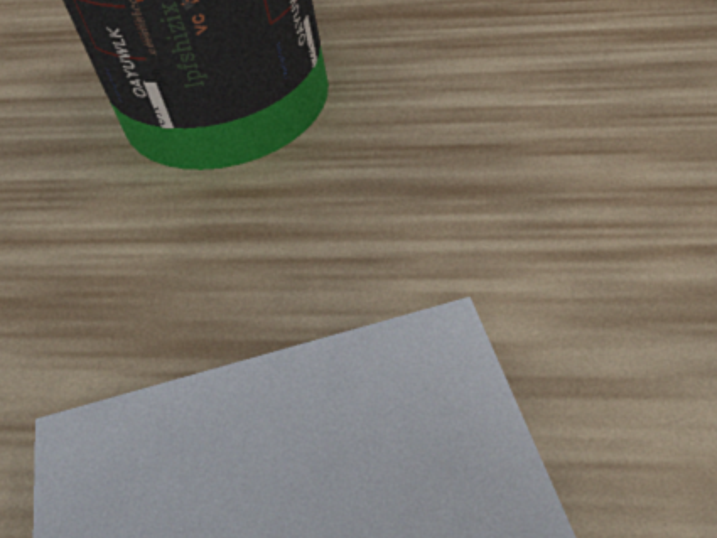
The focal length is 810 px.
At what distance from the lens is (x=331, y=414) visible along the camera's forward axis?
0.165m

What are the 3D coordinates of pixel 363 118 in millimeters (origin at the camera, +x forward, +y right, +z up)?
(237, 2, 44)

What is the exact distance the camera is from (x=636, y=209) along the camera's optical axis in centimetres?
20.0

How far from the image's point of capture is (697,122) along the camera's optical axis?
21.7 centimetres

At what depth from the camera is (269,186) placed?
22.3cm

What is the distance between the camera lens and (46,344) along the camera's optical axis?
197 mm

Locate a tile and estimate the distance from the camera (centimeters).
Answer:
[321,505], 15.2 centimeters

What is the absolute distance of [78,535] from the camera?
0.510 feet

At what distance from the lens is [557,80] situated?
23.7cm

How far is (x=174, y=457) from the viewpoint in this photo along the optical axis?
16.4 centimetres

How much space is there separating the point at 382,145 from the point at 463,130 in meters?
0.023

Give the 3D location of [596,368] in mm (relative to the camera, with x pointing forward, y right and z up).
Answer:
(171, 51, -21)
